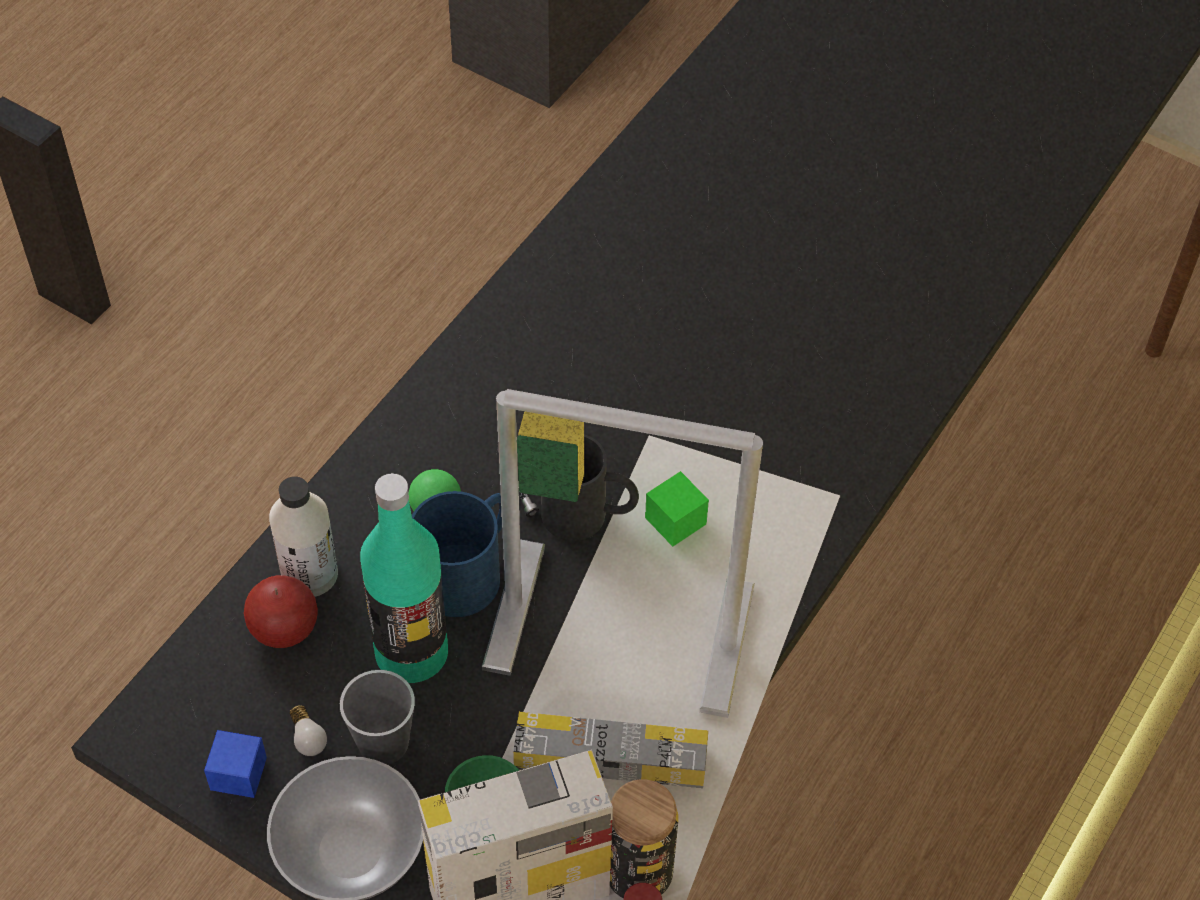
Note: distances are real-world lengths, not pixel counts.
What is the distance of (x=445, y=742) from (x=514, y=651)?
12.1cm

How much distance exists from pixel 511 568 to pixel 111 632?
115.1 cm

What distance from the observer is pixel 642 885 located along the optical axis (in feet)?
6.276

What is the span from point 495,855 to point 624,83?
2.149 meters

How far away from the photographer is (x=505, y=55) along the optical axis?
11.928ft

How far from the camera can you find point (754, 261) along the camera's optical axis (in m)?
2.456

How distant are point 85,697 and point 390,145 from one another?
116.1cm

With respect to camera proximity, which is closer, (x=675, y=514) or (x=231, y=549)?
(x=675, y=514)

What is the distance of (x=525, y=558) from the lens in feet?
7.199

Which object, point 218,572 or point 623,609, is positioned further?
point 218,572

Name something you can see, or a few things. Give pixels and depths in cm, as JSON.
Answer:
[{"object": "bowl", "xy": [345, 829], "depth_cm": 201.9}, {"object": "bolt", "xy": [528, 505], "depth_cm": 223.0}]

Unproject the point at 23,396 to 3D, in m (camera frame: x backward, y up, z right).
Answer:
(-3.291, 0.085, -0.920)

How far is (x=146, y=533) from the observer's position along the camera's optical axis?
314.3 cm

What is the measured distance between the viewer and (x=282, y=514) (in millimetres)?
2079

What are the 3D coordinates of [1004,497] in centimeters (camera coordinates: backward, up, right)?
(-320.2, -7.4, 62.8)

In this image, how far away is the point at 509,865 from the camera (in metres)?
1.856

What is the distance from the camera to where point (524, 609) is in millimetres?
2158

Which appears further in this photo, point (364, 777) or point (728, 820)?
point (728, 820)
